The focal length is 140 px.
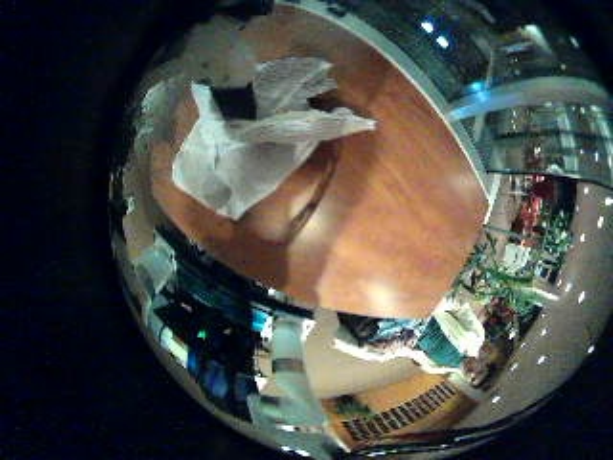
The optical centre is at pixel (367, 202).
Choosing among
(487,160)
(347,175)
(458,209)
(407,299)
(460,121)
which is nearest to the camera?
(347,175)

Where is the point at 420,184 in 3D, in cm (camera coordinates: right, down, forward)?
(13.8, -4.6, 36.1)

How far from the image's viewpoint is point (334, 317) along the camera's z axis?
3.759ft

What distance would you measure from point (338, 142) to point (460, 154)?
1.331ft

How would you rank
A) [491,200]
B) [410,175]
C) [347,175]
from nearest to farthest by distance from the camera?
1. [347,175]
2. [410,175]
3. [491,200]

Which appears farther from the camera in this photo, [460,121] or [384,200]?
[460,121]

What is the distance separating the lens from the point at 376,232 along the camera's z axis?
0.328 m

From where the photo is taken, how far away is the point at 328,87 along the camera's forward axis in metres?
0.216

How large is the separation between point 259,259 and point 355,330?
672 mm

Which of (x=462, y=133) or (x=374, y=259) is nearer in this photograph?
(x=374, y=259)

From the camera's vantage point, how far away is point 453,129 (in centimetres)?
74.3

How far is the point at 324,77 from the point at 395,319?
1.014m

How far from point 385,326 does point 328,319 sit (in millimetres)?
841

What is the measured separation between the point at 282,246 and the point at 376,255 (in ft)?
0.696

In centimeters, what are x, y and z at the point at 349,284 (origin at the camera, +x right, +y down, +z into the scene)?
(-4.4, 20.0, 32.0)

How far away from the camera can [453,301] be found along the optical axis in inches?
31.69

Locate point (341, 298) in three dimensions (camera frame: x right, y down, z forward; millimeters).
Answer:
(-65, 239, 316)

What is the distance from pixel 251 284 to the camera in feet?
1.722

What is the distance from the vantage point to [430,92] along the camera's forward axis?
2.137 feet

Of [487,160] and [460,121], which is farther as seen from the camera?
[487,160]

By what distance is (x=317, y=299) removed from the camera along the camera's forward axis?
0.956 ft

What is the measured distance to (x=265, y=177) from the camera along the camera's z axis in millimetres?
201

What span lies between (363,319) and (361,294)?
0.480m
